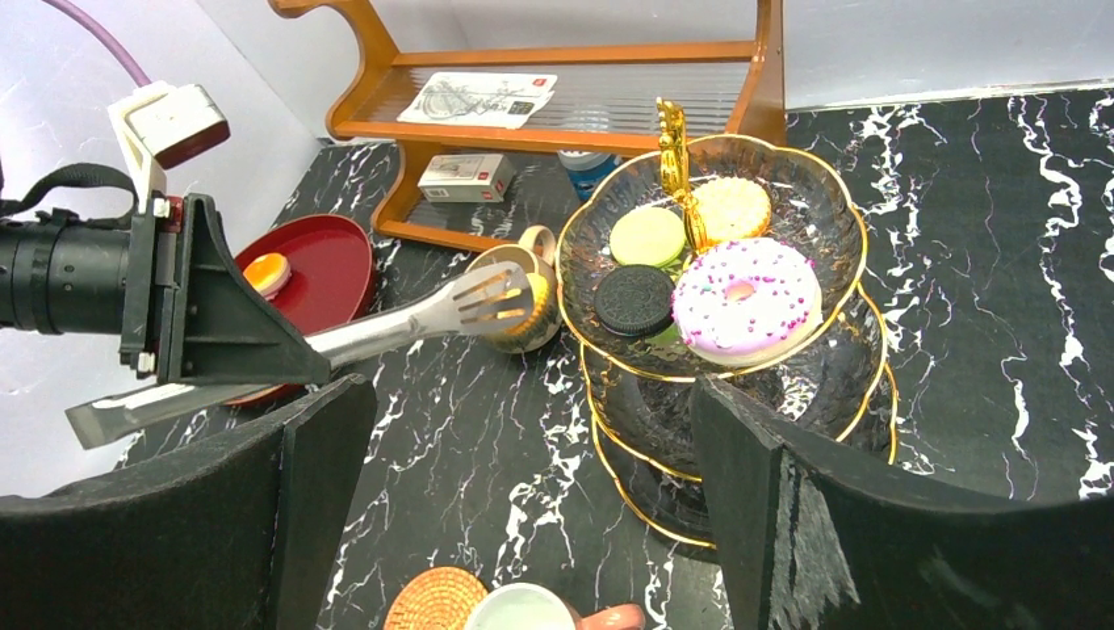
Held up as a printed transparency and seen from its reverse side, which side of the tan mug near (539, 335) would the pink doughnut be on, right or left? left
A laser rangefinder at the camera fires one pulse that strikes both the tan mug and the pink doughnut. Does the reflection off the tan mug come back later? yes
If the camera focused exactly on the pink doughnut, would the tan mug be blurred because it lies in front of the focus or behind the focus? behind the focus
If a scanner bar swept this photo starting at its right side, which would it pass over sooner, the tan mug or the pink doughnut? the pink doughnut
